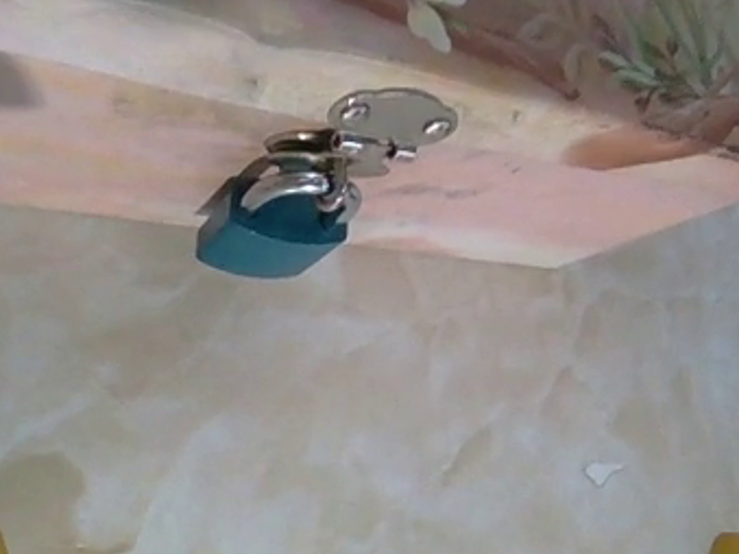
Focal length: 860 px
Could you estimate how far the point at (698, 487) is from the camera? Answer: Somewhere near 0.269 meters.
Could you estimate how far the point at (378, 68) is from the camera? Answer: Somewhere near 0.127 meters.
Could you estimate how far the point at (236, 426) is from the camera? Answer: Somewhere near 0.190 meters.
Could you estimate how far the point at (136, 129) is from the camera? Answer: Somewhere near 0.142 meters.
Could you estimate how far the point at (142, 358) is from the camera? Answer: Somewhere near 0.182 meters.
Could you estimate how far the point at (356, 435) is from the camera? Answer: Somewhere near 0.206 meters.
